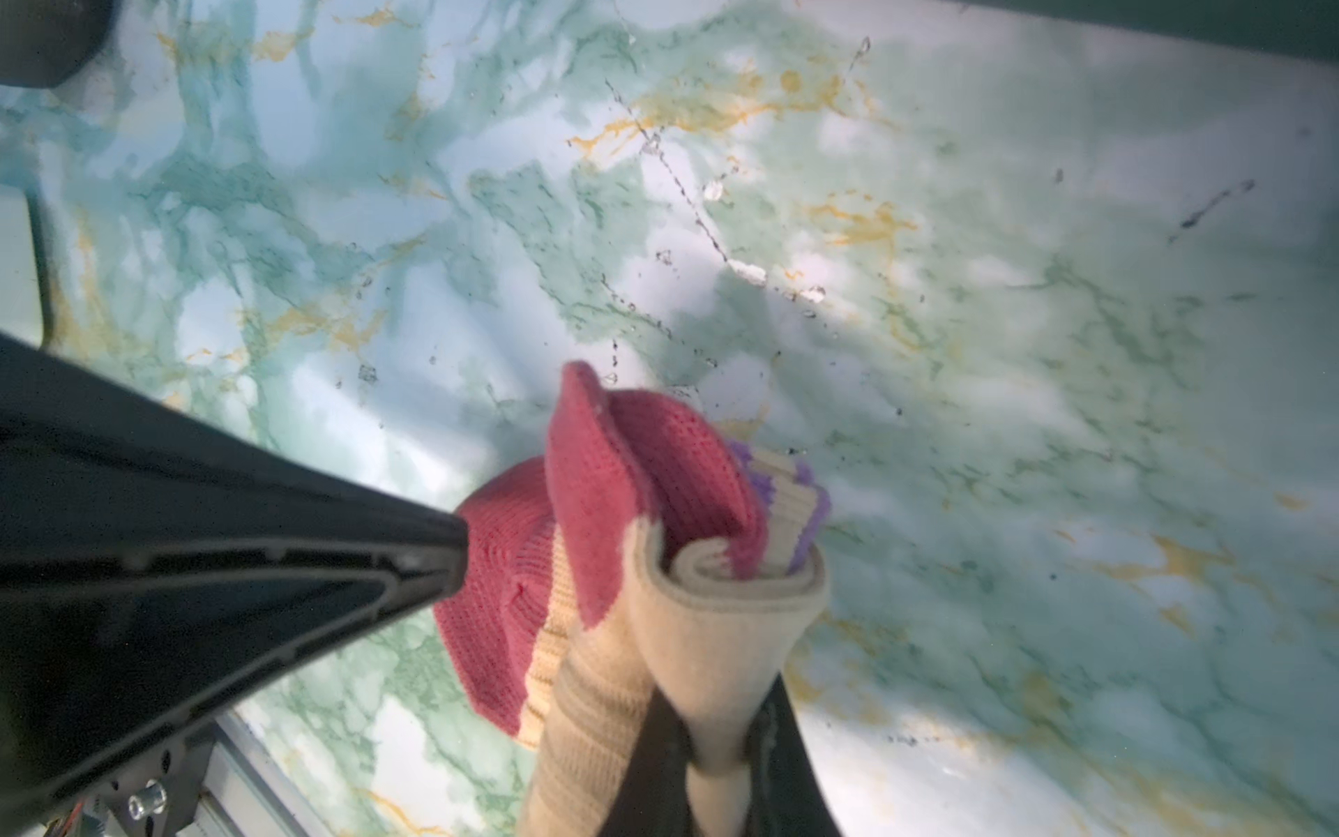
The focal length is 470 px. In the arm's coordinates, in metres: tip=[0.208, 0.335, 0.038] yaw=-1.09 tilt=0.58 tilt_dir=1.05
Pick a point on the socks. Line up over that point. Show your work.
Socks: at (696, 623)
Where the gripper would land: (737, 616)
Gap right in the picture ≈ 0.009 m (as if seen from straight overhead; perspective puts the point's pixel left of the landing spot)
Gap up in the picture ≈ 0.022 m
Picture right, in the arm's axes = (cos(yaw), sin(yaw)) = (cos(-1.09), sin(-1.09)) = (0.462, -0.887)
Picture up, in the arm's axes = (-sin(yaw), cos(yaw)) = (0.887, 0.462)
Move = gap right * picture right + gap up * picture up = 0.009 * (0.462, -0.887) + 0.022 * (0.887, 0.462) = (0.024, 0.002) m
Target = tip + move = (0.208, 0.335) + (0.024, 0.002) = (0.232, 0.337) m
Length of the move = sqrt(0.024^2 + 0.002^2) = 0.024 m
Lined up already (within 0.02 m)? 0.024 >= 0.02, so no
